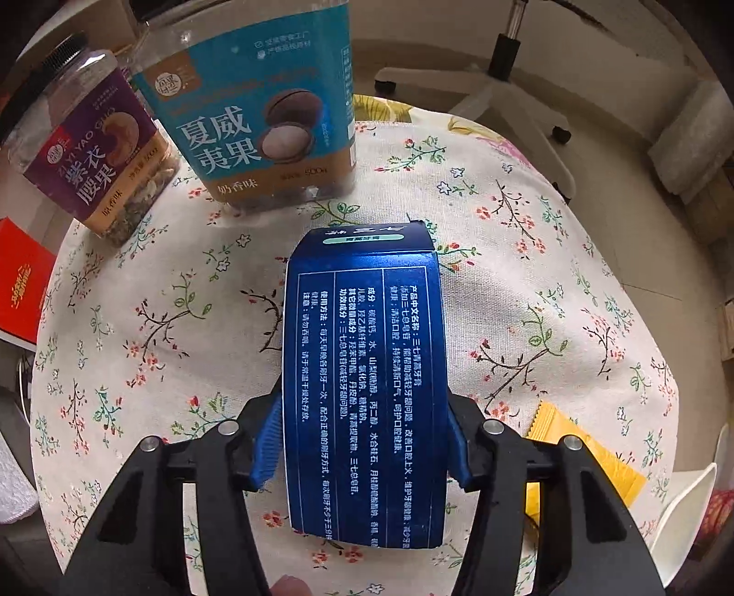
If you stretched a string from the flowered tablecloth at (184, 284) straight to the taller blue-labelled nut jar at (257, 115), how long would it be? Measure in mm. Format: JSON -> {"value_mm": 106}
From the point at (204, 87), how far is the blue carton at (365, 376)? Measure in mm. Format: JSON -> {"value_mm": 127}
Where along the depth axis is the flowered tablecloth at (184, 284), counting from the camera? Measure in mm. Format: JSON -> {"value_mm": 146}
